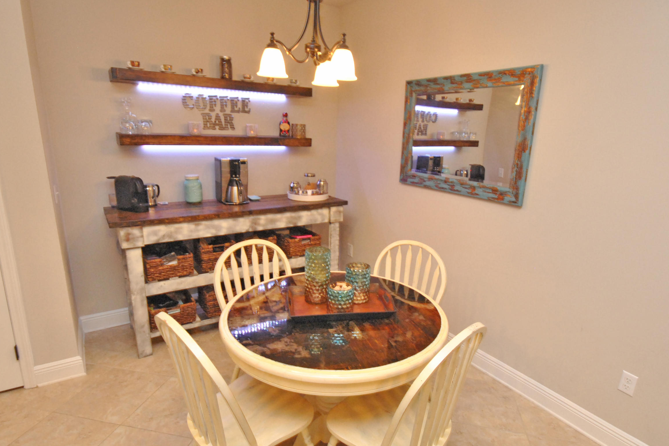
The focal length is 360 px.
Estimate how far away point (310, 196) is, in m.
3.35
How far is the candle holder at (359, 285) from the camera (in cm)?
181.5
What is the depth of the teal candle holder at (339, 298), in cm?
170.0
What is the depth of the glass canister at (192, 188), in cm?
298.7
